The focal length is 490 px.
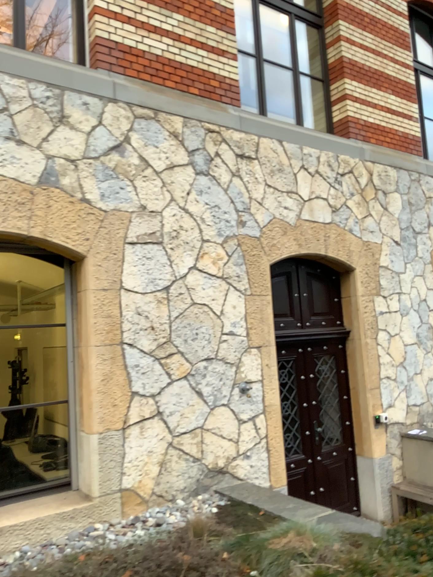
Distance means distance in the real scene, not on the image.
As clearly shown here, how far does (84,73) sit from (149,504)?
3.55 meters

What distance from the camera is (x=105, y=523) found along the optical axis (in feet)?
11.6

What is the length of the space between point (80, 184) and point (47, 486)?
7.71ft

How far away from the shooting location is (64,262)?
3.87 metres

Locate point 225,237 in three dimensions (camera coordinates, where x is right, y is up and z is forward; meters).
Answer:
(0.08, 0.49, 4.61)

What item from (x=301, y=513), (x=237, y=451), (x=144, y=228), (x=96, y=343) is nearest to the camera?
(x=301, y=513)

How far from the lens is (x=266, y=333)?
4.78 m

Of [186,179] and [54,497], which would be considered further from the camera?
[186,179]

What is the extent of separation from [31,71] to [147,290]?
1903 millimetres

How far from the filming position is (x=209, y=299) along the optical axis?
14.5 feet

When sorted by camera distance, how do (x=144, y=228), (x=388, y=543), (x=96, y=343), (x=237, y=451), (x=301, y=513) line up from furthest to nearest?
1. (x=237, y=451)
2. (x=144, y=228)
3. (x=96, y=343)
4. (x=301, y=513)
5. (x=388, y=543)

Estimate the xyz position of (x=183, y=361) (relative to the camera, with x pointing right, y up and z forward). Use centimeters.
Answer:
(-28, -63, 420)

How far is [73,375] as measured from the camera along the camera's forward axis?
3.85 m

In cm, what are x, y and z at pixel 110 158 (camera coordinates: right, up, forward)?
(-88, 107, 400)

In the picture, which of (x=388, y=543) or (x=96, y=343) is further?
(x=96, y=343)

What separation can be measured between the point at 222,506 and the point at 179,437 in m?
0.65

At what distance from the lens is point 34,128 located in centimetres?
364

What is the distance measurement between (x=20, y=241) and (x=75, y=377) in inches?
44.5

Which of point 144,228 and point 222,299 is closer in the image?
point 144,228

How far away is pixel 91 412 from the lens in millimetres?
3778

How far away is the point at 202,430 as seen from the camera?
421cm

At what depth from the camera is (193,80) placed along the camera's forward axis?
4742 millimetres

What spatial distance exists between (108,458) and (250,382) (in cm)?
151
